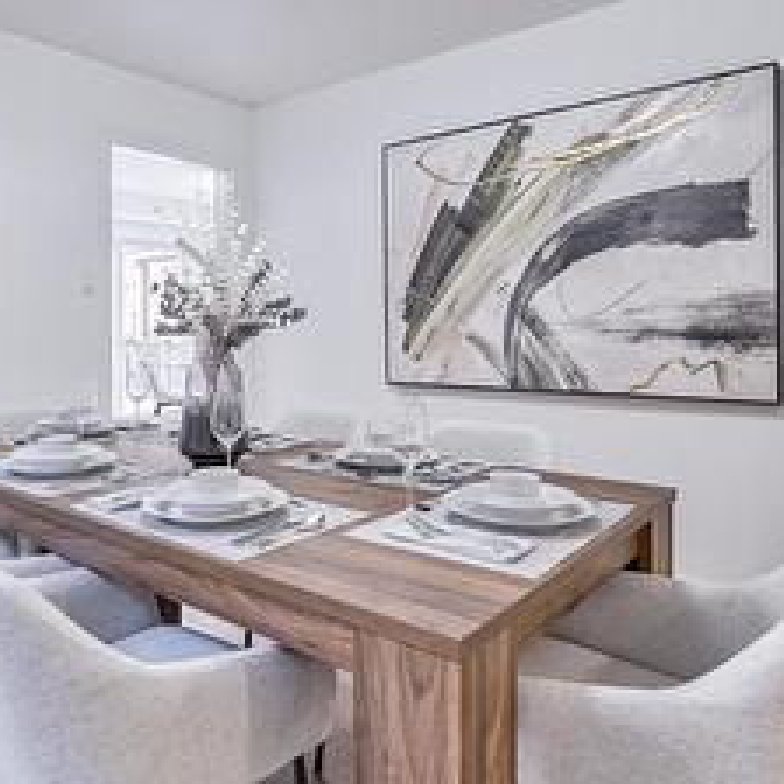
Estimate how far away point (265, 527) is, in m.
1.31
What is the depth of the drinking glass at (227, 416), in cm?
171.9
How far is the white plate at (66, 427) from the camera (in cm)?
223.5
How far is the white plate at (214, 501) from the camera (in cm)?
135.7
